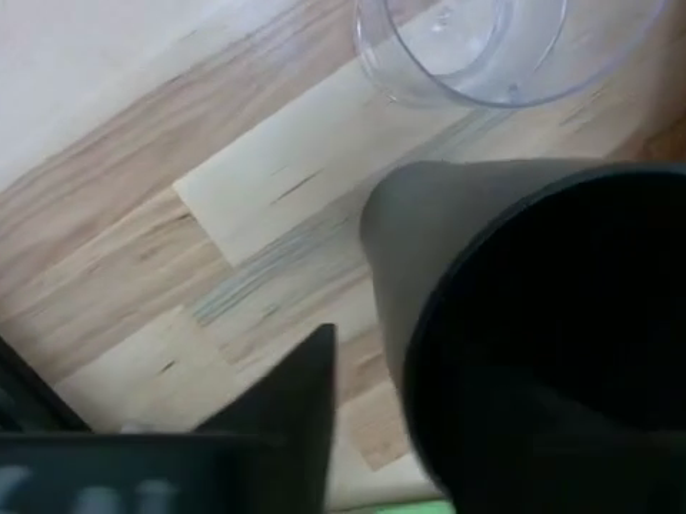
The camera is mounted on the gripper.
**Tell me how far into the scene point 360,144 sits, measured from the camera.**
19.6 centimetres.

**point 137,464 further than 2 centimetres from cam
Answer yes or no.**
Yes.

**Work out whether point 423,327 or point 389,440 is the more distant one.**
Point 389,440.

